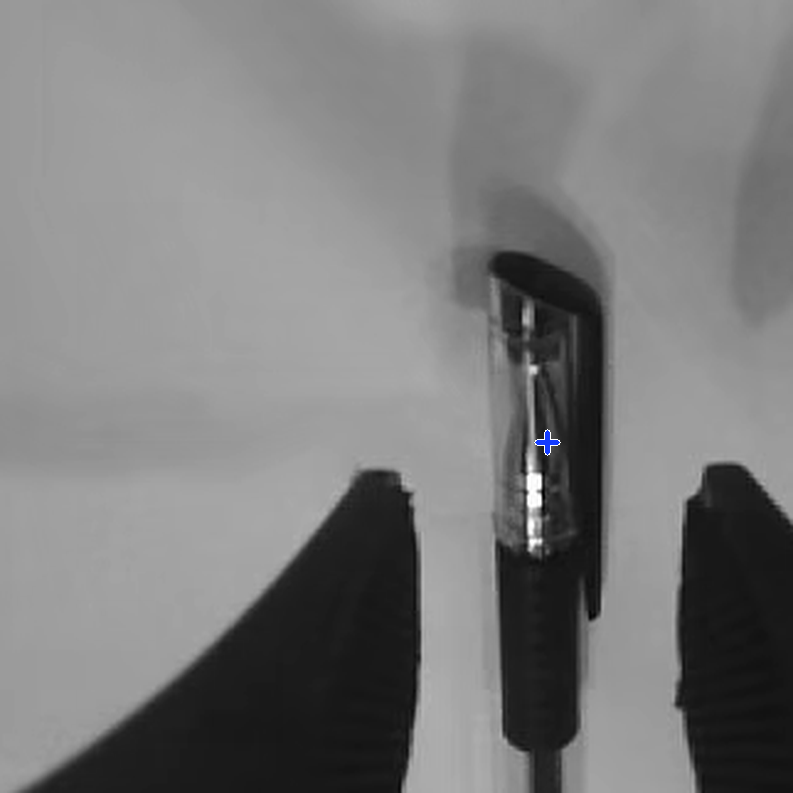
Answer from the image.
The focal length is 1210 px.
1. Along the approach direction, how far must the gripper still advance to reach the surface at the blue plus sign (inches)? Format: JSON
{"result_in": 0.7}
